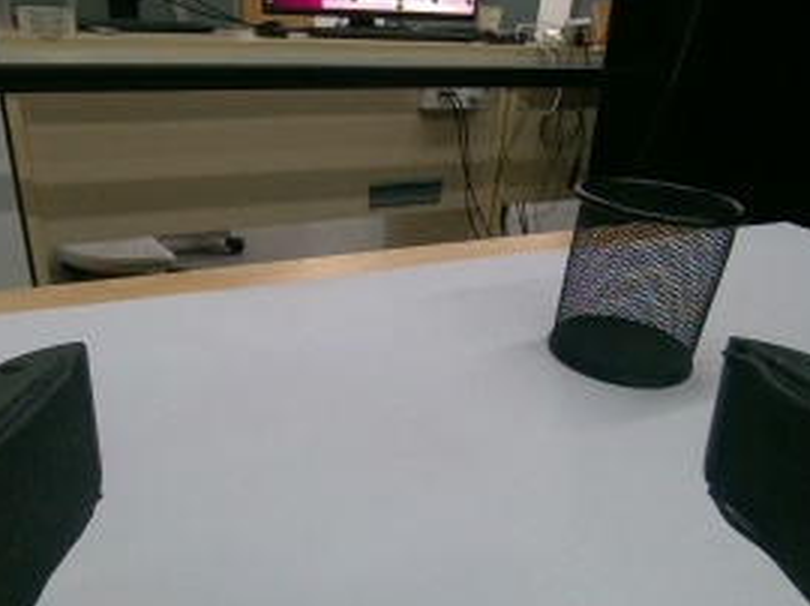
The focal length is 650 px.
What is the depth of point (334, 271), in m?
0.56
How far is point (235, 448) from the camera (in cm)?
29.9
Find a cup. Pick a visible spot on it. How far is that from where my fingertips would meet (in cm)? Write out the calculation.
Where the fingertips would meet: at (389, 370), depth: about 11.4 cm
Cup: at (652, 235), depth: about 32.6 cm
Ahead = object depth - fingertip depth = 32.6 - 11.4 = 21.2 cm
Right of the fingertips: about 15.0 cm
Down from the fingertips: about -5.4 cm
Straight-line distance = sqrt(ahead^2 + right^2 + down^2) = sqrt(21.2^2 + 15.0^2 + (-5.4)^2) = 26.5 cm
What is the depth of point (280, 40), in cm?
144.5
